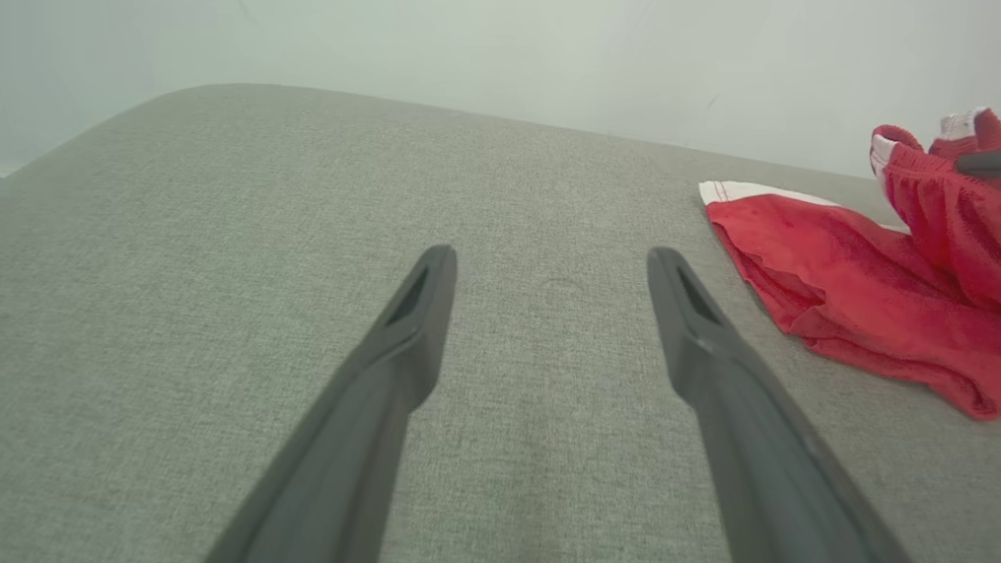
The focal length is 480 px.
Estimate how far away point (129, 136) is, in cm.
33.3
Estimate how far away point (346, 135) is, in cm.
36.1
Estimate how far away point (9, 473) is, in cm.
15.2
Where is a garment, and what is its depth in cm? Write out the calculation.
Location: (938, 306)
Opposite edges: (877, 129), (980, 419)
Size in pixels = √((980 - 877)² + (419 - 129)²) = 308 px
Actual size ≈ 16.9 cm
Distance = focal length × actual size / size in pixels = 480 × 16.9 / 308 = 26.3 cm
